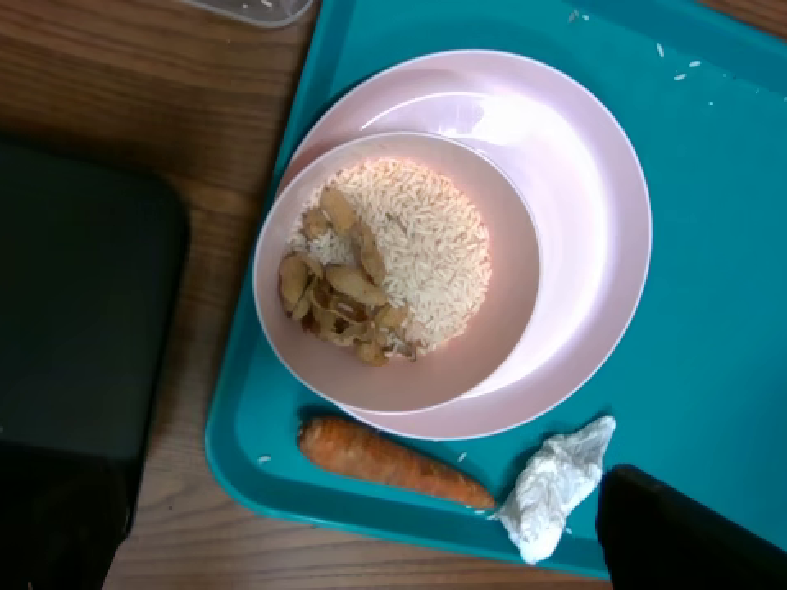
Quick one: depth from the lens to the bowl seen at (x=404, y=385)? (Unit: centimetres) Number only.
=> 24.9
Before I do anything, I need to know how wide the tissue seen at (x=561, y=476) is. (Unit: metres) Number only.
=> 0.038
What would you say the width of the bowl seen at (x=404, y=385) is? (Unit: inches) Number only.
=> 4.8
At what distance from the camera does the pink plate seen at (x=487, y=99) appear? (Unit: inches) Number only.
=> 9.7
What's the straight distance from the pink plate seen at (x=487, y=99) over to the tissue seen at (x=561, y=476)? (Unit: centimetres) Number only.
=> 20.5
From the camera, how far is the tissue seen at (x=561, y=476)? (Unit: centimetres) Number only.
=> 29.6
